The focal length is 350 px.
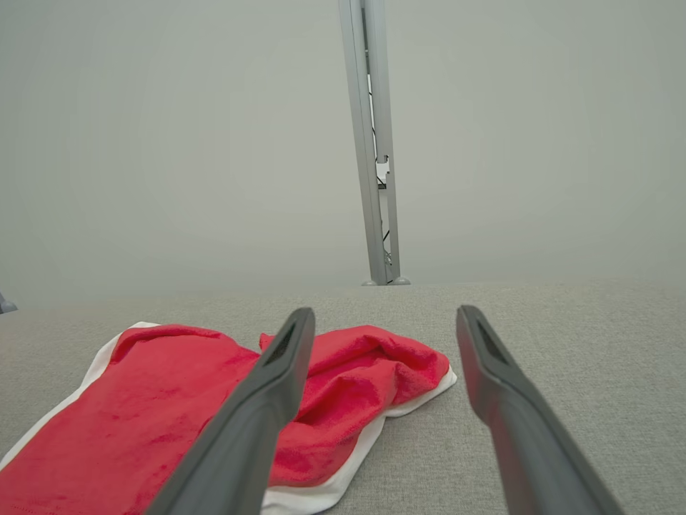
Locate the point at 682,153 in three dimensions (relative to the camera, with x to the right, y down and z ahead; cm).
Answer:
(61.6, -19.3, 58.3)

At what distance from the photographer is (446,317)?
1.209ft

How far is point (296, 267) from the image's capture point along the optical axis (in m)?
0.809

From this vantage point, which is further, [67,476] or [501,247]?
[501,247]

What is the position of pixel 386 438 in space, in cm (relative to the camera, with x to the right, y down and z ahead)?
(2.9, 12.4, 23.1)

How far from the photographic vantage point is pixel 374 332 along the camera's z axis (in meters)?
0.255

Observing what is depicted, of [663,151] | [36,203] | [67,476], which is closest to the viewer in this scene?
[67,476]

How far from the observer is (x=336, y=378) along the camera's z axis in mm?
223

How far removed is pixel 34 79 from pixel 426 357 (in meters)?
0.919

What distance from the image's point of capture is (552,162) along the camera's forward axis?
638mm

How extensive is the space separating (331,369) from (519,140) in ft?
1.946

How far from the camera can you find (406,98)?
2.139ft

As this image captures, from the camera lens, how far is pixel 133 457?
23.2 cm

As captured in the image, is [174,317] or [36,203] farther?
[36,203]

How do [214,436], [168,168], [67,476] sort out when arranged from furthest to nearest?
[168,168]
[67,476]
[214,436]

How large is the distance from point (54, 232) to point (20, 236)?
101 mm

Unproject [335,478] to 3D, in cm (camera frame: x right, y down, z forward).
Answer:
(-0.5, 12.9, 19.7)

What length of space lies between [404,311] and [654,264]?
0.639 meters

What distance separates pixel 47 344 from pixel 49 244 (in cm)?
58.2

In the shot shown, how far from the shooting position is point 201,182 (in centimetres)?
77.1

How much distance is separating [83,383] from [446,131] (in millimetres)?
640

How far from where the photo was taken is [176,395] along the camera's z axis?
0.269 meters

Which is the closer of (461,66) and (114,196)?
(461,66)
